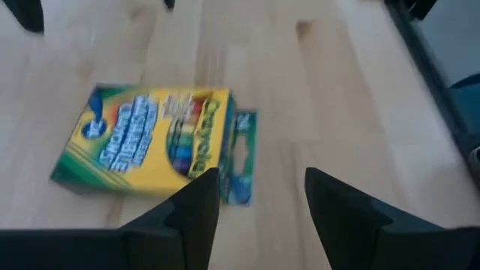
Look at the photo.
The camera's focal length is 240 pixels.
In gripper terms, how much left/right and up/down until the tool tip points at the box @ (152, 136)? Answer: Just 6.4 cm to the left and 0.6 cm up.
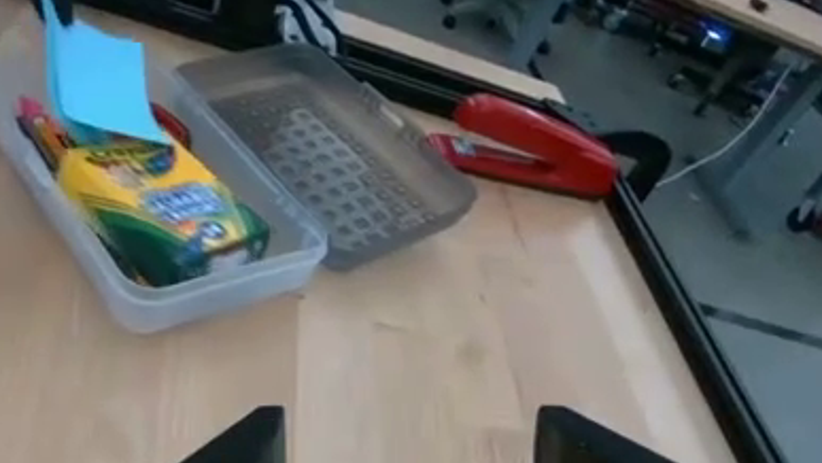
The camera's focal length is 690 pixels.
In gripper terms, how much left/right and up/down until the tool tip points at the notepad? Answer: Just 14.5 cm to the left and 5.3 cm up.
